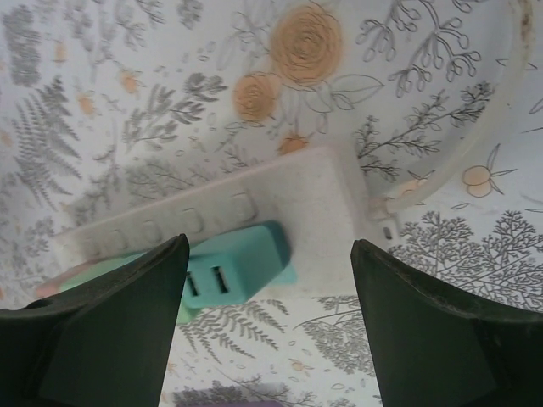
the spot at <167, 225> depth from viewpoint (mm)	219
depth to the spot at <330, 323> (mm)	221
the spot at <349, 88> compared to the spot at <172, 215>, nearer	spot at <349, 88>
